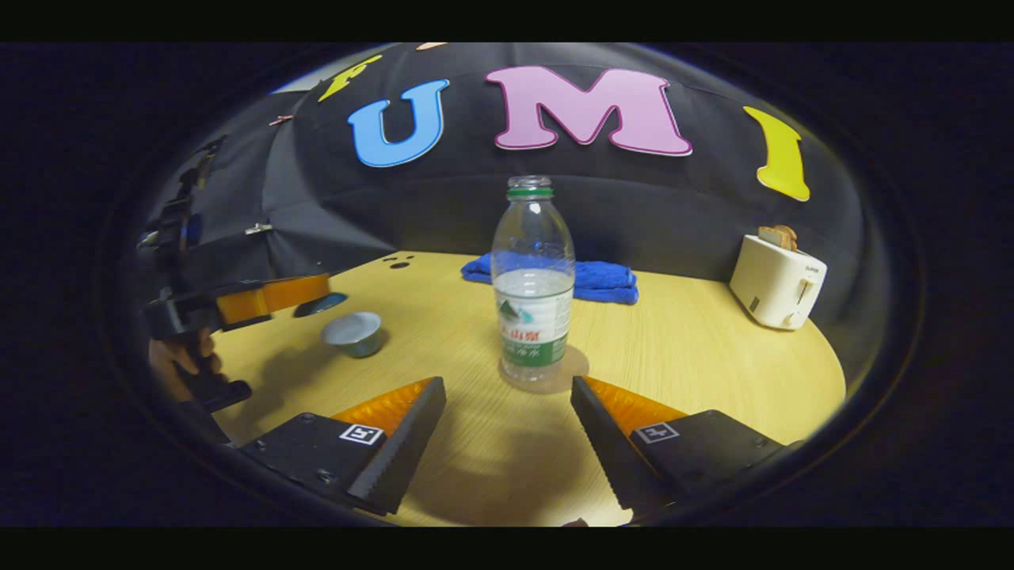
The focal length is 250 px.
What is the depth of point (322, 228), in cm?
59.5
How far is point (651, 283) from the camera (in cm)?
44.0
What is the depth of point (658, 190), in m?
0.371
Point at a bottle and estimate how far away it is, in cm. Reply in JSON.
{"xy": [533, 244], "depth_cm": 16.7}
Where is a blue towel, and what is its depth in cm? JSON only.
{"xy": [604, 279], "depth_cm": 40.1}
